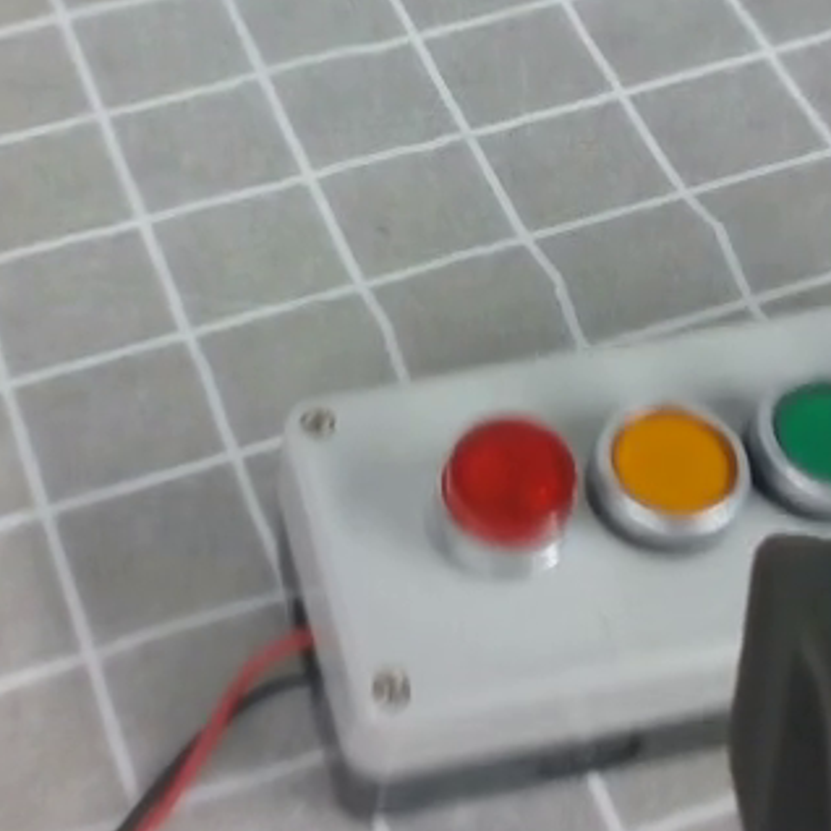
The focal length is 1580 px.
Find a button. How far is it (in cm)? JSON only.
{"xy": [827, 442], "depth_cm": 30.2}
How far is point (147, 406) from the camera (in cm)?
39.5
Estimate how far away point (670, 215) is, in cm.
42.9
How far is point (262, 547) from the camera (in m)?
0.375
